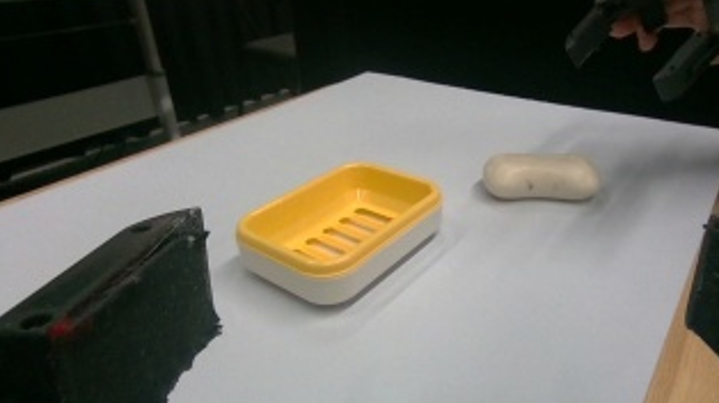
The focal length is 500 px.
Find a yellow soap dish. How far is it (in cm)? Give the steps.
Pixel: (326, 236)
Endpoints: (259, 275), (435, 187)
Apparent span = √((435 − 259)² + (275 − 187)²) = 197 px
True span ≈ 13.6 cm
Distance from the camera = focal length × true span ÷ apparent span = 500 × 13.6 ÷ 197 = 34.5 cm
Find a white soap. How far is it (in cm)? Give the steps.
Pixel: (523, 175)
Endpoints: (484, 177), (598, 177)
Apparent span = 598 − 484 = 114 px
True span ≈ 9.1 cm
Distance from the camera = focal length × true span ÷ apparent span = 500 × 9.1 ÷ 114 = 39.9 cm
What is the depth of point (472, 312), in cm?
29.8
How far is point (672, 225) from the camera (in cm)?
37.7
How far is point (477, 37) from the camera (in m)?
1.035
